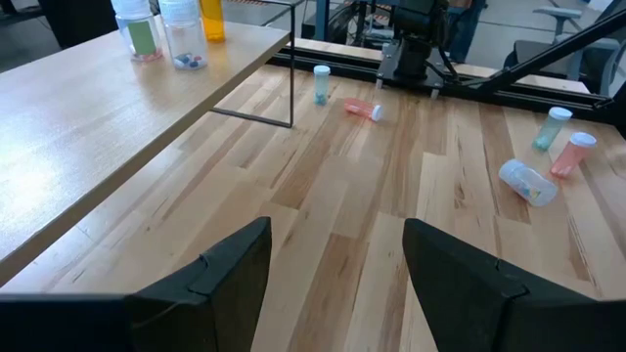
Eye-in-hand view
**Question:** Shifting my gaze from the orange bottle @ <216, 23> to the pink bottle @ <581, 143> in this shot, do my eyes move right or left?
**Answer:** Right.

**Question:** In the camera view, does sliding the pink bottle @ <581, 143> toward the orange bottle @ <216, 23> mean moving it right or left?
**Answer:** Left.

